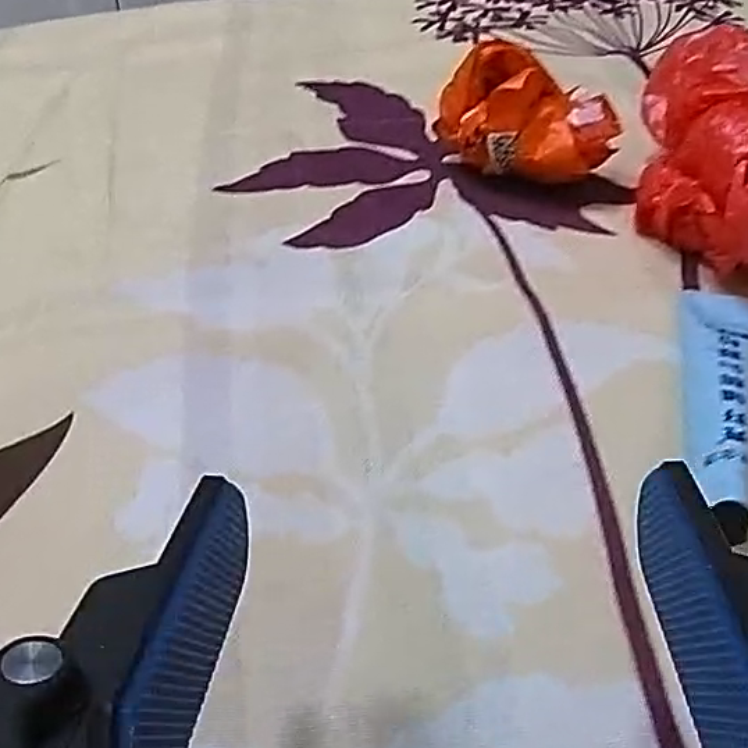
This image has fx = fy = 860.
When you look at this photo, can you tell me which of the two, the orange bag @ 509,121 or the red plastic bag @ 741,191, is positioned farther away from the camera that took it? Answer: The orange bag is the farther one.
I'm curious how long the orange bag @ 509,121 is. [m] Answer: I'd put the orange bag @ 509,121 at 0.056 meters.
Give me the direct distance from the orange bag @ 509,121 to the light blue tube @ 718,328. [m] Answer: Around 0.093 meters, point to point.
